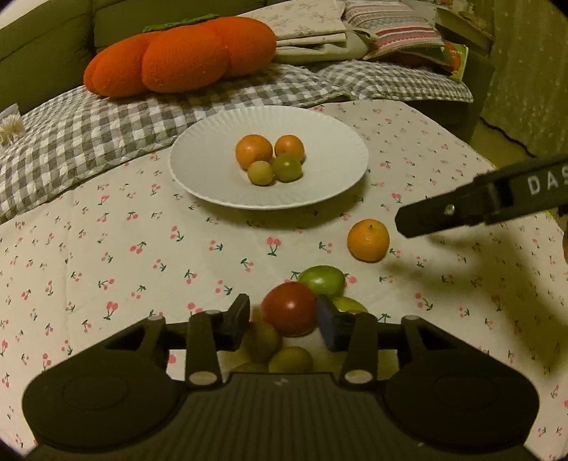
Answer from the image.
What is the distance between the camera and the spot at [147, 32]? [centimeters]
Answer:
30.6 cm.
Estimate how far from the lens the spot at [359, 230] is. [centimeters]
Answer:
21.2 cm.
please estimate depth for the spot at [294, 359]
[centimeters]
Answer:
14.5 cm.
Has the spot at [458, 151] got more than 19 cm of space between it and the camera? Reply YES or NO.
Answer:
YES.
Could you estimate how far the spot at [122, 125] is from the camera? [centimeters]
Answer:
30.1 cm.
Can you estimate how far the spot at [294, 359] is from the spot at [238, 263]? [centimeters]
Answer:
9.6 cm.
